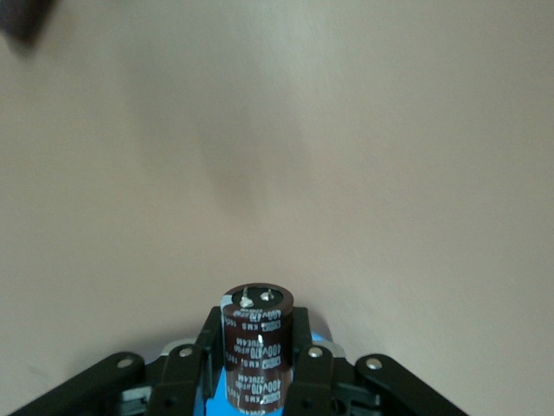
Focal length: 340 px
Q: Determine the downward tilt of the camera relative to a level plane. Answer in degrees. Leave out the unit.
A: 84
